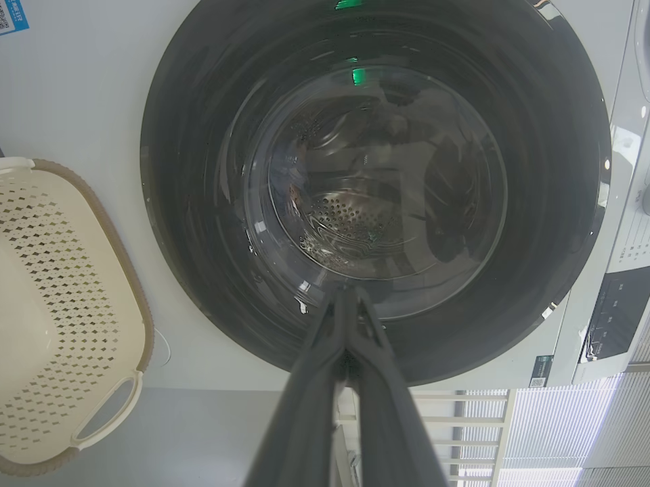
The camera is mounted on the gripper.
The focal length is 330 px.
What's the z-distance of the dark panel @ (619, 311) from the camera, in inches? Roughly 15.2 in.
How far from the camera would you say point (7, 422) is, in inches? Roughly 15.1 in.
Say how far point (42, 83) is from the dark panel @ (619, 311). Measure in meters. Roughly 0.734 m.
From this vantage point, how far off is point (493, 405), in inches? Roughly 58.7 in.
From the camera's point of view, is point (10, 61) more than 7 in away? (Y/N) Y.
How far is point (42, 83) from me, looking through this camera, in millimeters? Roughly 377 mm.
